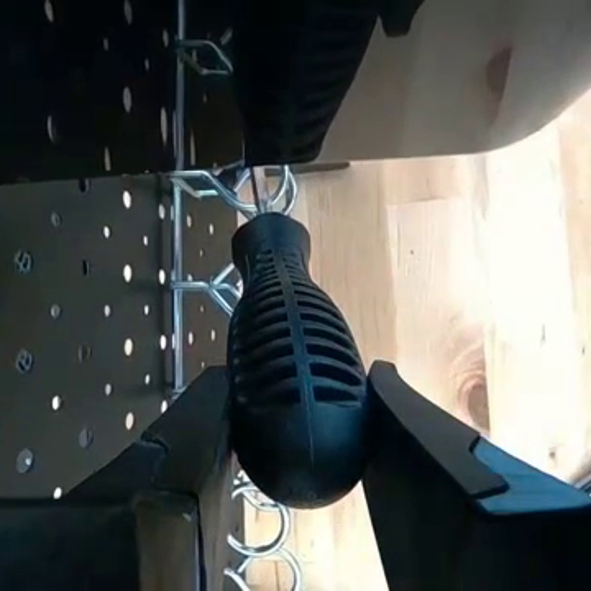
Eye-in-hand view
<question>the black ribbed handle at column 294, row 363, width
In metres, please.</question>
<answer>0.024m.</answer>
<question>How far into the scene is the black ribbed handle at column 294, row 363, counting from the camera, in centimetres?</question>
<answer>9.2cm.</answer>
